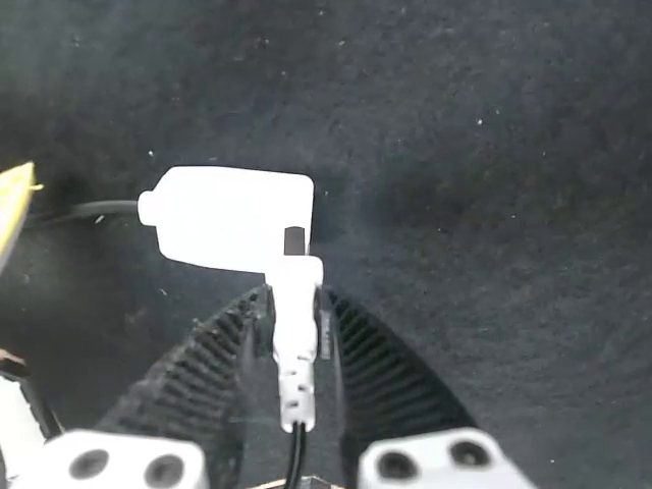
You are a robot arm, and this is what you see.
Could you check which is nearer to the camera, the white outlet socket at x=234, y=218 or pixel x=309, y=339?
pixel x=309, y=339
Straight-line distance, pixel x=79, y=395 to pixel x=163, y=15, in mm?
about 183 millimeters
Which lies at the greater depth: the white two-prong plug at x=294, y=340 or pixel x=253, y=229?
pixel x=253, y=229
camera to pixel x=79, y=395 distance pls
[mm]
about 224 millimeters
From this vantage point, how far off is pixel x=341, y=144, in mm?
about 147 millimeters
